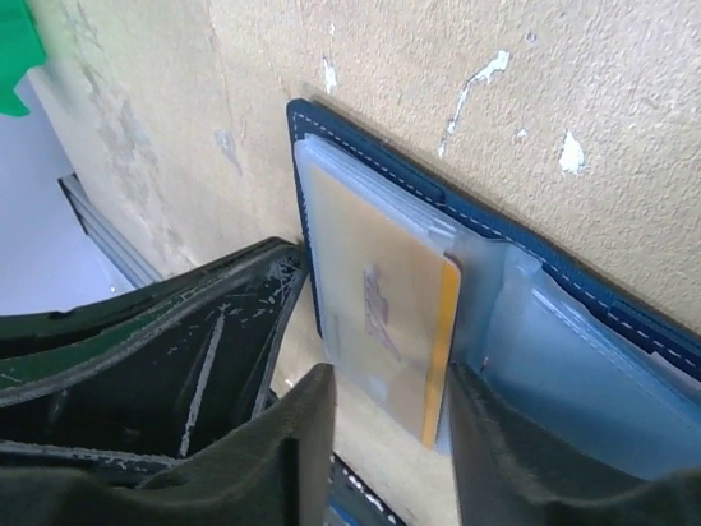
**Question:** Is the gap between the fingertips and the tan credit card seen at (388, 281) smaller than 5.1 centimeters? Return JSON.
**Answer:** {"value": true}

